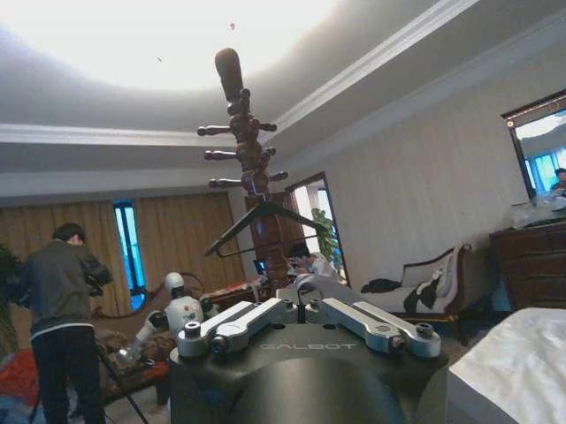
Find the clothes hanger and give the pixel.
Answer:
[264,221]

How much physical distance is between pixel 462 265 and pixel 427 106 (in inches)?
70.96

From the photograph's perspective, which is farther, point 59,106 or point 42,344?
point 59,106

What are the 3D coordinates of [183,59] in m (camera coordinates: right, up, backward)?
(-0.673, 1.103, -2.445)

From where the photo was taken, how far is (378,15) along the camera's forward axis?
2.496 m

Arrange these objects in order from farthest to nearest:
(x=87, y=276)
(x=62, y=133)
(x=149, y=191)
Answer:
(x=149, y=191) → (x=62, y=133) → (x=87, y=276)

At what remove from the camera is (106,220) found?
4.738 meters

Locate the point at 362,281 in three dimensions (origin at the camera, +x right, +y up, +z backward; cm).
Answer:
(112.5, -89.8, -465.3)

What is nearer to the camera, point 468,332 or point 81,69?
point 81,69

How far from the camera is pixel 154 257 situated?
16.490 feet

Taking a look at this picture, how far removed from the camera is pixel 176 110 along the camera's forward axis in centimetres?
326.4

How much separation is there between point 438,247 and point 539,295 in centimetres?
117.3

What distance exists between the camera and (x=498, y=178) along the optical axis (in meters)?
3.232

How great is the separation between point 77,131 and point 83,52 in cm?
122.9

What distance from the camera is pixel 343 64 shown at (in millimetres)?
3109

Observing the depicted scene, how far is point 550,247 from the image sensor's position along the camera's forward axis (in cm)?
258.0

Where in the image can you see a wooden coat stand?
[248, 150]

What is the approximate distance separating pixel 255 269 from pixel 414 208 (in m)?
2.517

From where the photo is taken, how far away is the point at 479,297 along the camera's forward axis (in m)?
3.040
